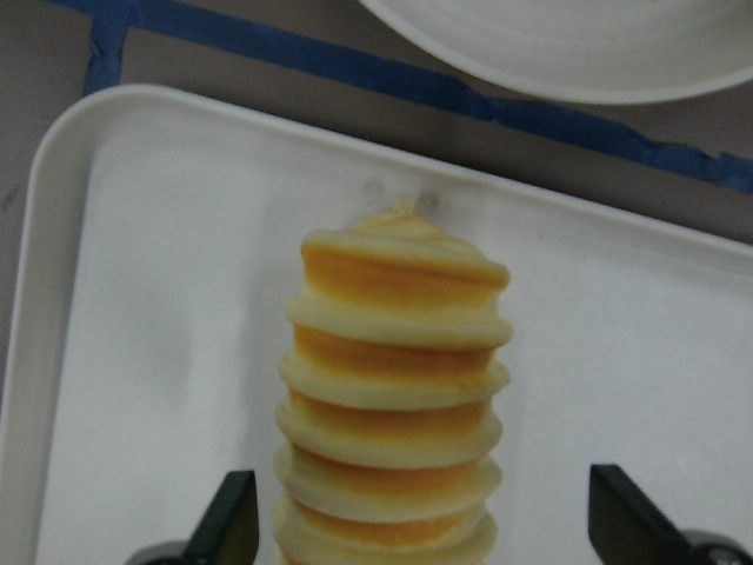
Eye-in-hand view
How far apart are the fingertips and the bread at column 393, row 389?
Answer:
4.2 centimeters
